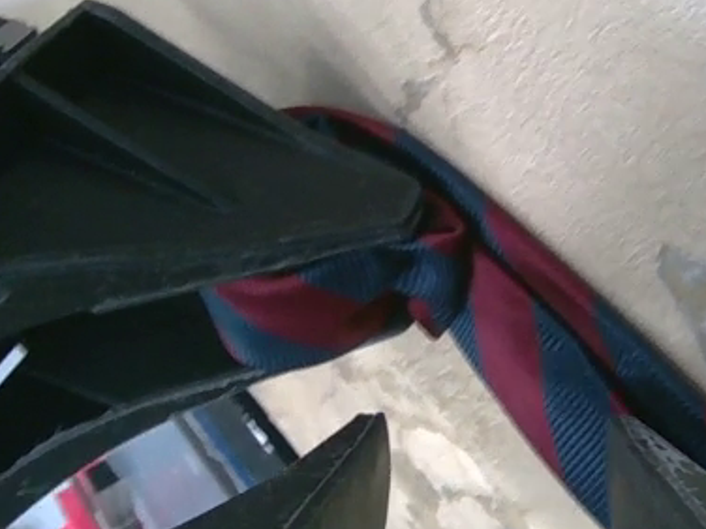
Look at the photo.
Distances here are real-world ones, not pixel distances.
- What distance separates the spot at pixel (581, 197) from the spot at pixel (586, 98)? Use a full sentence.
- Measured in 3D, the distance from the spot at pixel (581, 197) to the spot at pixel (586, 98) is 2.0 cm.
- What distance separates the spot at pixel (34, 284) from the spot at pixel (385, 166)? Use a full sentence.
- Measured in 3D, the distance from the spot at pixel (34, 284) to the spot at pixel (385, 166) is 6.9 cm.
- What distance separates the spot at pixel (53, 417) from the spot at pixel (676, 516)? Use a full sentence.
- Measured in 3D, the distance from the spot at pixel (53, 417) to the spot at pixel (676, 516) is 14.1 cm.
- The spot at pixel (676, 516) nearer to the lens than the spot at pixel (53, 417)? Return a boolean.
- True
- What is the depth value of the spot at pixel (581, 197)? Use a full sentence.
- The spot at pixel (581, 197) appears at a camera distance of 14.4 cm.
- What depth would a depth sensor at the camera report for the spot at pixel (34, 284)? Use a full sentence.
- Relative to the camera, the spot at pixel (34, 284) sits at a depth of 15.3 cm.
